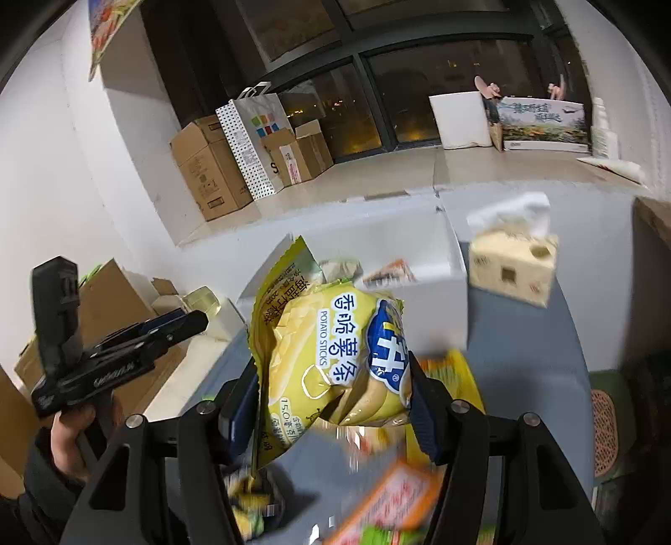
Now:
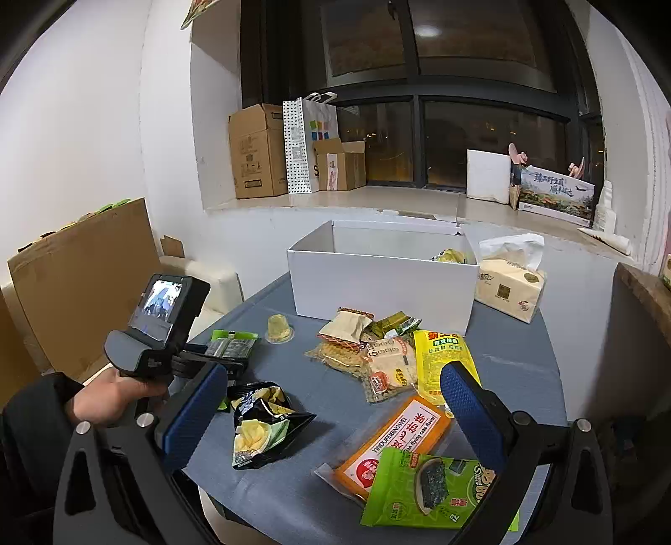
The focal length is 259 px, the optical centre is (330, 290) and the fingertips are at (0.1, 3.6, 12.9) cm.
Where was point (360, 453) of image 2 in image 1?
[341, 533]
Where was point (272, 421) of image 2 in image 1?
[247, 516]
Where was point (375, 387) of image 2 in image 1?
[356, 452]
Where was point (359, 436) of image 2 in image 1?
[342, 511]
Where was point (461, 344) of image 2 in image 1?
[459, 371]
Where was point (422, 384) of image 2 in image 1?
[411, 439]
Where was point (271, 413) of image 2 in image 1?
[244, 507]
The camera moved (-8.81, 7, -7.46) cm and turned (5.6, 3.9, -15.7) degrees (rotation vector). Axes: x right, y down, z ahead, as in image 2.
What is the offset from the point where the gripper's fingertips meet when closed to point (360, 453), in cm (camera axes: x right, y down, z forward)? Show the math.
In image 1: (341, 533)
Lens distortion: too large to triangulate
Depth: about 20.4 cm
Right of the camera: about 2.8 cm
Down from the camera: about 15.2 cm
Offset = (right, down, depth) - fingertips = (2.8, 15.2, 20.4) - (0.1, 3.6, 12.9) = (2.7, 11.6, 7.5) cm
Is that point where the fingertips would close? no
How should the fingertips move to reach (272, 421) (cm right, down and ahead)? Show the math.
In image 1: (247, 516)
Lens distortion: too large to triangulate
Depth: about 20.4 cm
Right of the camera: about -5.2 cm
Down from the camera: about 11.7 cm
Offset = (right, down, depth) - fingertips = (-5.2, 11.7, 20.4) - (0.1, 3.6, 12.9) = (-5.3, 8.1, 7.5) cm
Is that point where the fingertips would close? no
